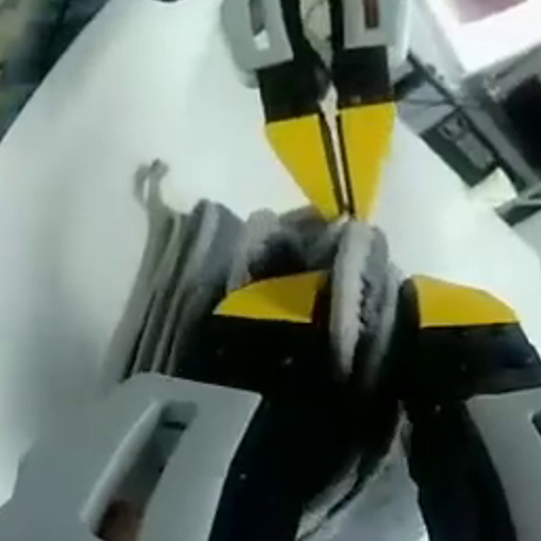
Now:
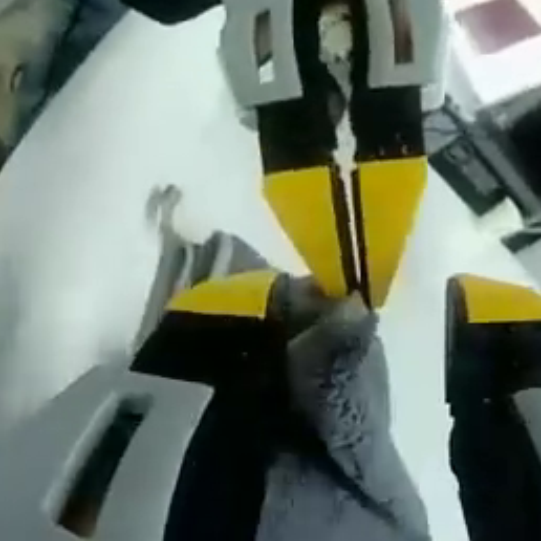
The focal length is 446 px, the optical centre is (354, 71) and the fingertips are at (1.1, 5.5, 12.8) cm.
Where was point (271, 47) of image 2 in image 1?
[264, 19]
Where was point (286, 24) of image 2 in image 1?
out of view
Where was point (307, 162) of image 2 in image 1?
[299, 112]
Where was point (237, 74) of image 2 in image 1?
[237, 43]
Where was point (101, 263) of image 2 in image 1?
[91, 240]
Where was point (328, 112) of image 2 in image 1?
[314, 70]
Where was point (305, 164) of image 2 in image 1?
[297, 114]
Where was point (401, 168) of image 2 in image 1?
[374, 112]
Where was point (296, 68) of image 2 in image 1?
[286, 35]
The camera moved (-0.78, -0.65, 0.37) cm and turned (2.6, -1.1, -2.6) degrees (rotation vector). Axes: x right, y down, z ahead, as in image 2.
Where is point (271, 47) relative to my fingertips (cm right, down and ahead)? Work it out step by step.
In image 1: (264, 19)
Lens distortion: too large to triangulate
Depth ≈ 14.7 cm
Right of the camera = (x − centre x) × depth ÷ focal length = (271 − 354) × 14.7 ÷ 446 = -2.7 cm
Down from the camera = (y − centre y) × depth ÷ focal length = (47 − 71) × 14.7 ÷ 446 = -0.8 cm
Offset = (right, down, depth) − fingertips = (-2.7, -0.8, 14.7) − (1.1, 5.5, 12.8) = (-3.8, -6.3, 1.9) cm
Between the fingers? no
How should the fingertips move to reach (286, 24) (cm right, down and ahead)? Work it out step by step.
In image 1: out of view, so can't triangulate
Depth ≈ 14.7 cm
Right of the camera = (x − centre x) × depth ÷ focal length = (286 − 354) × 14.7 ÷ 446 = -2.2 cm
Down from the camera = (y − centre y) × depth ÷ focal length = (24 − 71) × 14.7 ÷ 446 = -1.5 cm
Offset = (right, down, depth) − fingertips = (-2.2, -1.5, 14.7) − (1.1, 5.5, 12.8) = (-3.3, -7.0, 1.9) cm
Between the fingers? no
